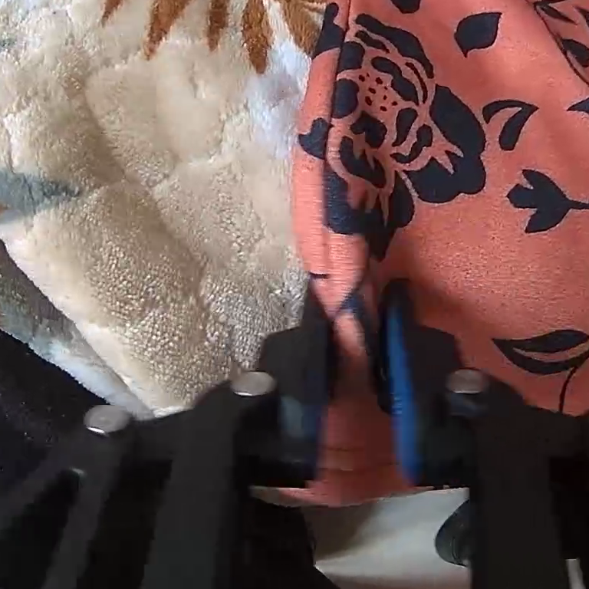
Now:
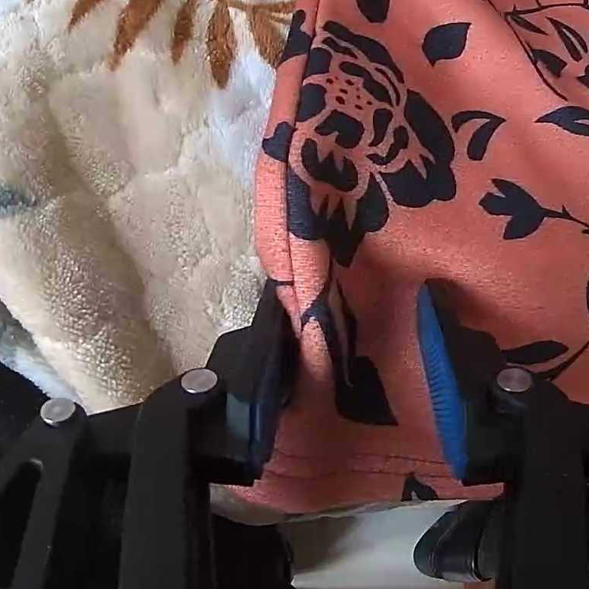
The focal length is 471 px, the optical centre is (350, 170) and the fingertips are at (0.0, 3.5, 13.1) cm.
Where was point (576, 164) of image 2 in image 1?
out of view
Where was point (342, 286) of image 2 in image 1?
[375, 279]
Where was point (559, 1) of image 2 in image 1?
out of view
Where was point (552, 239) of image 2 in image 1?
[575, 231]
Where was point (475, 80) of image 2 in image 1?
[507, 69]
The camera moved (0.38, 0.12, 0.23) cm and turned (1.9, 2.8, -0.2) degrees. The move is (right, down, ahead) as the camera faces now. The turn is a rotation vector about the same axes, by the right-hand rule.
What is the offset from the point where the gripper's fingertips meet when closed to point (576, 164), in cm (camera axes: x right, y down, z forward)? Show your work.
Same point in image 1: out of view, so can't triangulate
Depth by eye: about 14.8 cm
Right of the camera: about 7.7 cm
Down from the camera: about -0.2 cm
From the fingertips = (right, down, depth) - fingertips = (7.7, -0.2, 14.8) - (0.0, 3.5, 13.1) = (7.7, -3.7, 1.7) cm
Would the fingertips close on that exact spot? no
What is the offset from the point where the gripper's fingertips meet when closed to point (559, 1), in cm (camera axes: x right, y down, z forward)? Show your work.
Same point in image 1: out of view, so can't triangulate
Depth by eye: about 19.0 cm
Right of the camera: about 9.5 cm
Down from the camera: about -7.7 cm
From the fingertips = (right, down, depth) - fingertips = (9.5, -7.7, 19.0) - (0.0, 3.5, 13.1) = (9.5, -11.2, 5.9) cm
Would the fingertips close on that exact spot? no
